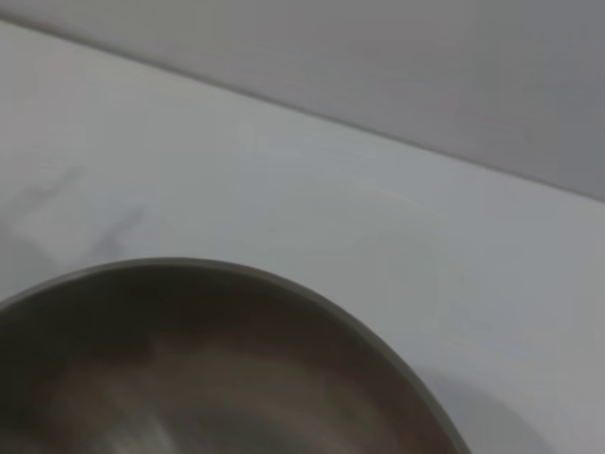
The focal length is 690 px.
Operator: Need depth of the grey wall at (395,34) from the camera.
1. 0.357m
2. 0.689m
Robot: 1
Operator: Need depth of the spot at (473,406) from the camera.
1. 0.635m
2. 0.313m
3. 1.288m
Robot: 2
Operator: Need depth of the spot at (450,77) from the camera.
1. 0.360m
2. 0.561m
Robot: 1
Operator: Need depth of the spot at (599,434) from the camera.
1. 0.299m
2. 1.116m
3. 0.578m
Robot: 1
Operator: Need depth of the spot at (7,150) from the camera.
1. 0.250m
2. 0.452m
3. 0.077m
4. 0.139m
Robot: 2
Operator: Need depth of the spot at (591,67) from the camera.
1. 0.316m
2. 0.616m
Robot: 1
